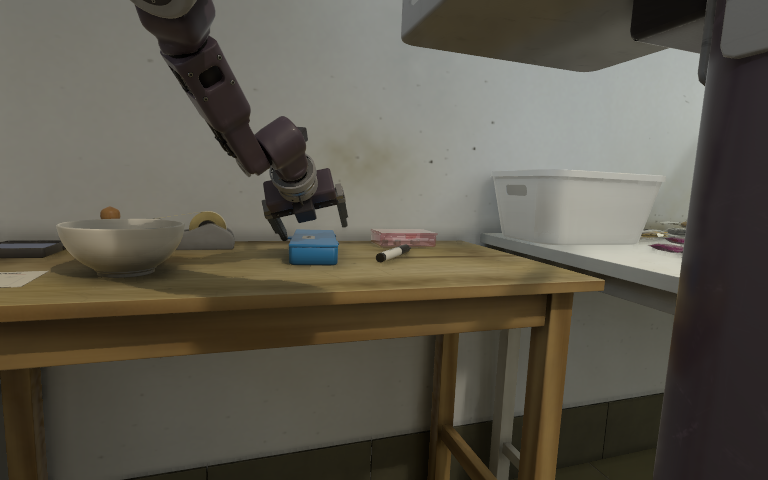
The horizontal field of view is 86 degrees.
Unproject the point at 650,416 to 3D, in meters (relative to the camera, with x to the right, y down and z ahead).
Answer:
(0.907, 0.601, 1.417)

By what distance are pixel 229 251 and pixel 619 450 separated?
141.3cm

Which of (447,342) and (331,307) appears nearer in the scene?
(331,307)

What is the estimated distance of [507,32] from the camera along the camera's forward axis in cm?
23.3

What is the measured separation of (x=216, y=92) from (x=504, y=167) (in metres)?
0.840

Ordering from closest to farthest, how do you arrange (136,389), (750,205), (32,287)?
(750,205) < (32,287) < (136,389)

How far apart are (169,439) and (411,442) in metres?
0.599

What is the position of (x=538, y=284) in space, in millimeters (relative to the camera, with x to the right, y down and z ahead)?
(231, 67, 623)

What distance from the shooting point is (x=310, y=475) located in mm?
1051

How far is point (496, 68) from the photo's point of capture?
3.511ft

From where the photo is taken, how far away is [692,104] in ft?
4.258

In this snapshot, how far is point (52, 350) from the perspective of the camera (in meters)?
0.471

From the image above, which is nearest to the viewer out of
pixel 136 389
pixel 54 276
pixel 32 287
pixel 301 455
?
pixel 32 287

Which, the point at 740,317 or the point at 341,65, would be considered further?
the point at 341,65

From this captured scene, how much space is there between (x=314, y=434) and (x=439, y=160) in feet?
2.493

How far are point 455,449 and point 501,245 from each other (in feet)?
1.660

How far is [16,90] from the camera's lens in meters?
0.770

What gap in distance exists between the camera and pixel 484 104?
3.521 feet

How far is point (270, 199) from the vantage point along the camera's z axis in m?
0.661

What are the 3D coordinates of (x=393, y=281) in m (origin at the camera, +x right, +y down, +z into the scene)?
(0.014, 0.059, 0.593)

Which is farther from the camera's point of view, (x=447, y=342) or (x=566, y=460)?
(x=566, y=460)

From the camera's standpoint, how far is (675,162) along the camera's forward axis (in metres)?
1.308

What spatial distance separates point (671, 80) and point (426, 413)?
1.224 metres
